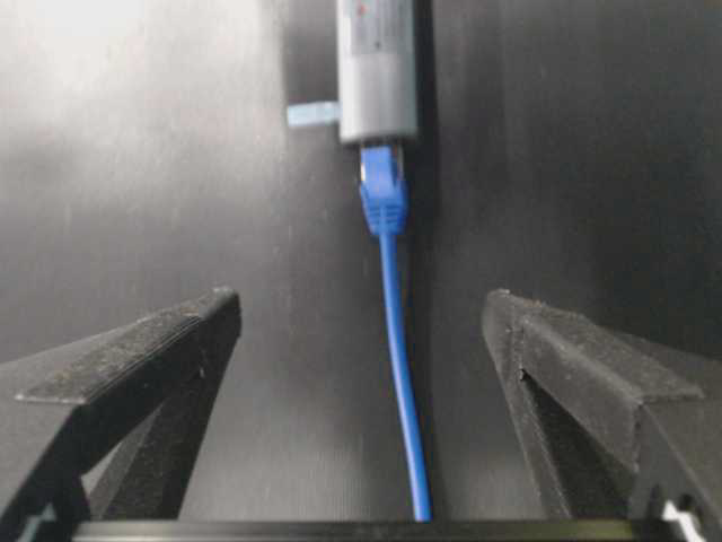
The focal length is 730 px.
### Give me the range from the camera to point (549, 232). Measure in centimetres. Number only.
21.8

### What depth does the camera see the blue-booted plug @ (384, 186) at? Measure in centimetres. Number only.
21.5

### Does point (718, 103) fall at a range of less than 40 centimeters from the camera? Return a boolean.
True

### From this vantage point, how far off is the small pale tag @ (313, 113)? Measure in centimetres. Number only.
22.9

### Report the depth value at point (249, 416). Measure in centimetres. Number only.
22.2

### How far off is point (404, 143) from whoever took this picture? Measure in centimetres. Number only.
22.2

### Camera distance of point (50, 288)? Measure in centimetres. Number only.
23.1

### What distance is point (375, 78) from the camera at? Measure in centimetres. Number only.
21.2

